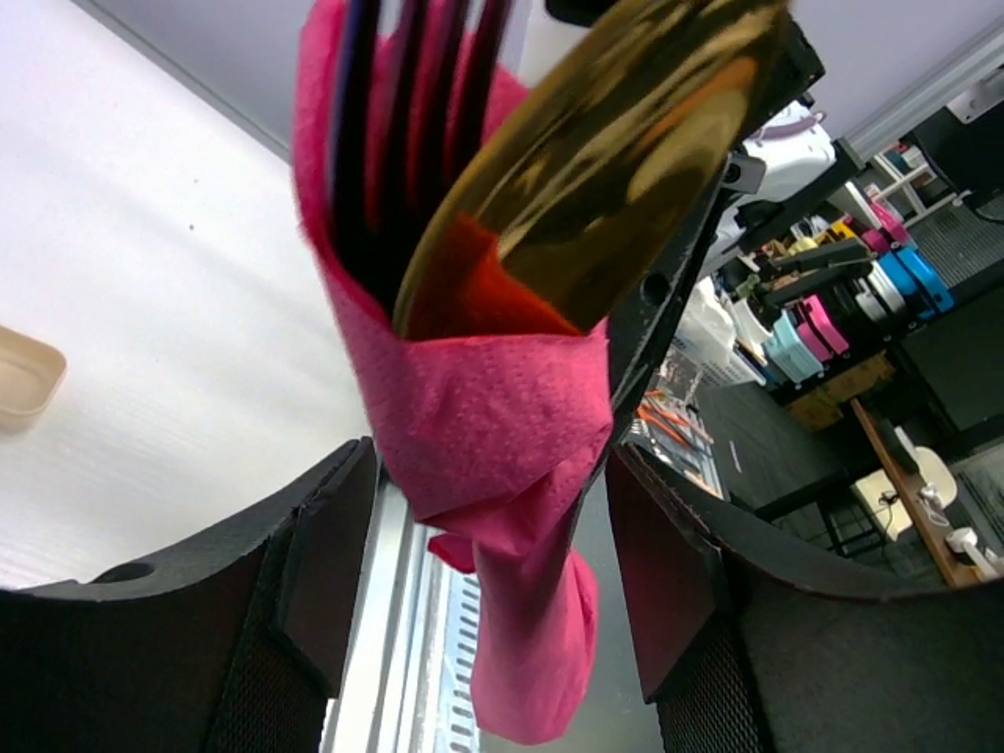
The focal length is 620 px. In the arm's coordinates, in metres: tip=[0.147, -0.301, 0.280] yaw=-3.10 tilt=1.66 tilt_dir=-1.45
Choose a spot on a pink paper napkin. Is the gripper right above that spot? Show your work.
Pink paper napkin: at (490, 424)
Spot straight below the gripper: (123, 732)
Error right in the picture: about -0.033 m, ignoring height (the point only appears right of the landing spot because of the viewpoint)
Error up in the picture: about -0.037 m, ignoring height (the point only appears above the landing spot because of the viewpoint)
Picture right, in the arm's axes = (cos(yaw), sin(yaw)) = (cos(-3.10), sin(-3.10)) = (-0.999, -0.042)
Picture up, in the arm's axes = (-sin(yaw), cos(yaw)) = (0.042, -0.999)
Move = error right * picture right + error up * picture up = -0.033 * (-0.999, -0.042) + (-0.037) * (0.042, -0.999) = (0.031, 0.038) m
Goal = tip + move = (0.147, -0.301) + (0.031, 0.038) = (0.178, -0.263) m
Distance to move = sqrt(0.031^2 + 0.038^2) = 0.049 m
Lined up (within 0.02 m)? 0.049 >= 0.02, so no
